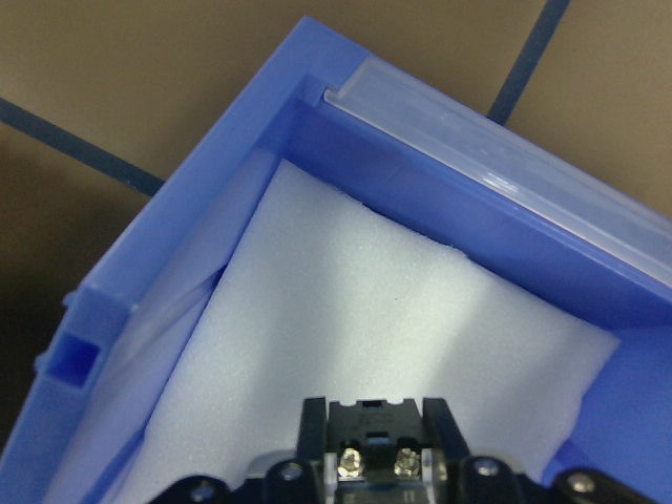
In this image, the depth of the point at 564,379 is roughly 0.23 m.
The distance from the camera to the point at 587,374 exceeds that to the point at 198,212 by 0.11 m.
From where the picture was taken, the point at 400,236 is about 0.22 m away.
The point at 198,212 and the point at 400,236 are 0.12 m apart.
